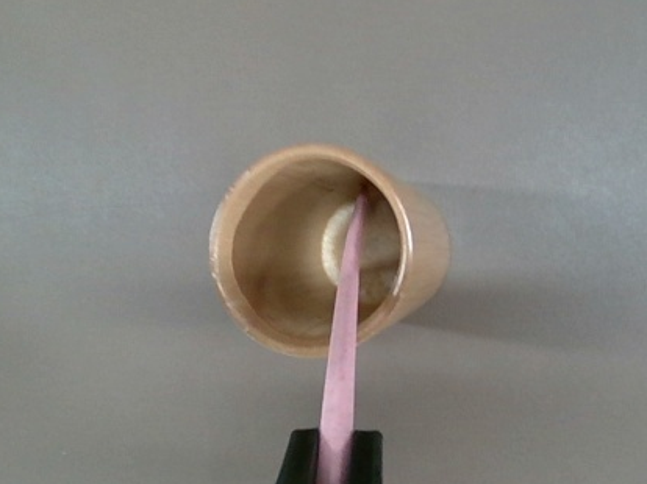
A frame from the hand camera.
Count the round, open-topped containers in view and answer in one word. One
distance from camera to the surface at column 452, row 130 in centimeters? Answer in JSON. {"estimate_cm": 34.0}
Now find how far the surface at column 558, row 50 is from the stick located at column 343, row 353. Use centimeters. Answer in JSON. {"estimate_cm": 23.0}
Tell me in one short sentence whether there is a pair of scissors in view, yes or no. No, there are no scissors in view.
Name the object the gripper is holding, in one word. Stick
How far does the surface at column 289, row 11 lie from the point of view of this shot in centimeters? Answer in JSON. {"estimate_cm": 37.0}
Would the stick located at column 343, row 353 be farther from the viewpoint than the surface at column 558, row 50? Answer in JSON. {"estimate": false}
